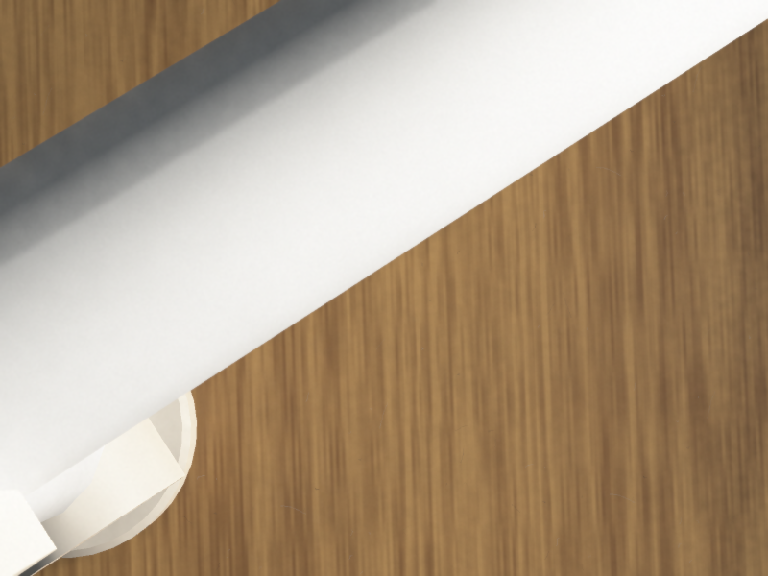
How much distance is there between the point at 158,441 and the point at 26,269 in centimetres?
39.0

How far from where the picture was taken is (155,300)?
0.408 metres

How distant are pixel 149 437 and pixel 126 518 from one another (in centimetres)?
9.8

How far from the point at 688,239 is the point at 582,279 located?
63 mm

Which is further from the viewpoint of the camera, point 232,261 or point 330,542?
point 330,542

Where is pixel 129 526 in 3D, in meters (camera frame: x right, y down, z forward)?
(-0.134, 0.125, 0.855)

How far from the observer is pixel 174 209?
0.408 meters

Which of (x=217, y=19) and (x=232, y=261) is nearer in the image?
(x=232, y=261)

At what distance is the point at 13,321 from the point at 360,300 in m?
0.503

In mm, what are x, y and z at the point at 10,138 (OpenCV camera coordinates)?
(-207, -82, 899)

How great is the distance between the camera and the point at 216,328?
0.420m

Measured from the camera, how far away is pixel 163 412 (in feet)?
2.812

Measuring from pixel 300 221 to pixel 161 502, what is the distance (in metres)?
0.468

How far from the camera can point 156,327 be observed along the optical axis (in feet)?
1.344

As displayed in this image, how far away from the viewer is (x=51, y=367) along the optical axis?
402 mm

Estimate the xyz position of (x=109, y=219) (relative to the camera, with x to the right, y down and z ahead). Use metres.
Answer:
(-0.068, -0.017, 0.405)

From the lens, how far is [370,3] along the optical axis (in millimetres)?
428

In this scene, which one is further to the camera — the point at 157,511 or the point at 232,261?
the point at 157,511

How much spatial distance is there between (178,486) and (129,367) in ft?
1.506

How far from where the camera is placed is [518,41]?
428 mm

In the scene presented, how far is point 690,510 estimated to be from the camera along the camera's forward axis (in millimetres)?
890
